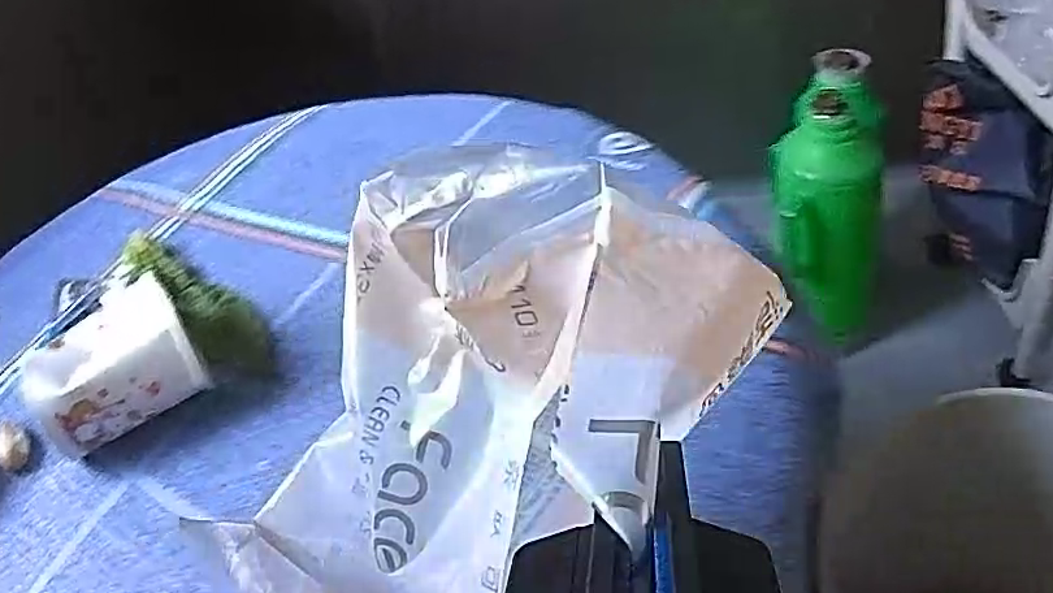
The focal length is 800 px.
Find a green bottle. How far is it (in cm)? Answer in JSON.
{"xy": [827, 164], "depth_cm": 91.4}
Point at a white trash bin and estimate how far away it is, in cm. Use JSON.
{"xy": [1022, 515], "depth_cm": 43.1}
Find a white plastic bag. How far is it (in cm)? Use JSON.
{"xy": [538, 321], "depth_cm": 13.9}
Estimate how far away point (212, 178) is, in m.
0.490
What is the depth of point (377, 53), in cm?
117.3
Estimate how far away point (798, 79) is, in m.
1.236
